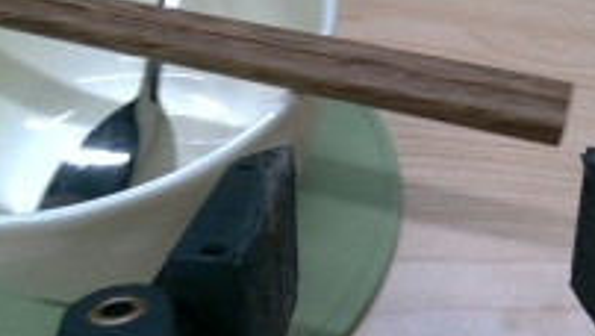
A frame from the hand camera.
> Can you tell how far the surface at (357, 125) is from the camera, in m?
Around 0.212 metres.
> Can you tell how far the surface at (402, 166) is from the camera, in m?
Around 0.206 metres.
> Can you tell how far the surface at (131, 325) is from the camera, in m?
Around 0.067 metres.
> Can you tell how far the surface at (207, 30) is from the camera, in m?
Around 0.130 metres.
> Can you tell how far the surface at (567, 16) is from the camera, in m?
Around 0.250 metres.
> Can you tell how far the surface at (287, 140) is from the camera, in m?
Around 0.123 metres.
